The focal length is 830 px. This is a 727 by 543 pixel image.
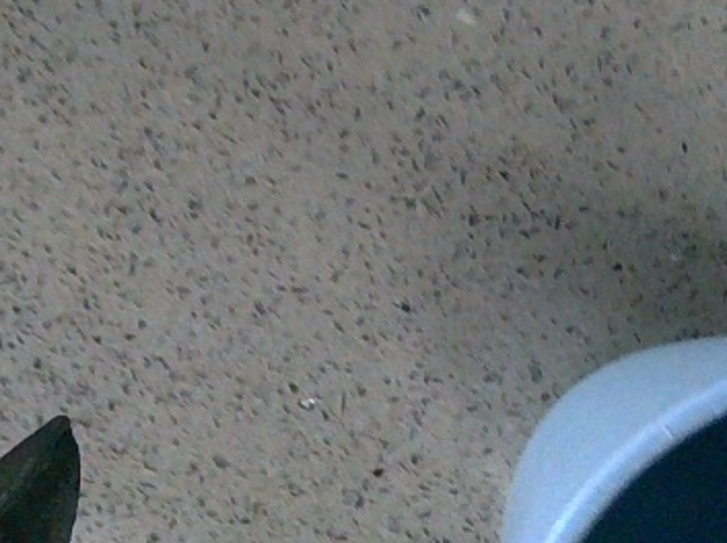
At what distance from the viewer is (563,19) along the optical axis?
0.182 metres

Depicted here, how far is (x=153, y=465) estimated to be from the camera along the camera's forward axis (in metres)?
0.187

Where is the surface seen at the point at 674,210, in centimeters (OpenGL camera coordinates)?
(6.6, 1.3, -17.8)

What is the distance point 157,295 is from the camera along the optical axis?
188 mm

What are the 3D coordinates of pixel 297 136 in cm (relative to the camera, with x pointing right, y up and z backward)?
(-1.5, 3.1, -18.7)

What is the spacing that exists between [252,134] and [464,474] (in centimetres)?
9.0

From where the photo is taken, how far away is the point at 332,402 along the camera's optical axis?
0.601 feet

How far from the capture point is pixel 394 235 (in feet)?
0.602

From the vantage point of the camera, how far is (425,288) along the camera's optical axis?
0.182 metres

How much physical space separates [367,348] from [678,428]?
110mm

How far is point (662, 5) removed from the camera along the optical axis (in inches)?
7.09

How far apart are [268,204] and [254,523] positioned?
0.072 m

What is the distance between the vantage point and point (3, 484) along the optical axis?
0.082 m

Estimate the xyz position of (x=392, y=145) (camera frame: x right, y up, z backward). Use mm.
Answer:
(6, 28, -184)

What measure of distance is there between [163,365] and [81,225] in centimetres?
3.8

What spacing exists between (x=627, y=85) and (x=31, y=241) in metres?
0.140

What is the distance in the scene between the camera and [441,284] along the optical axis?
18.2 centimetres
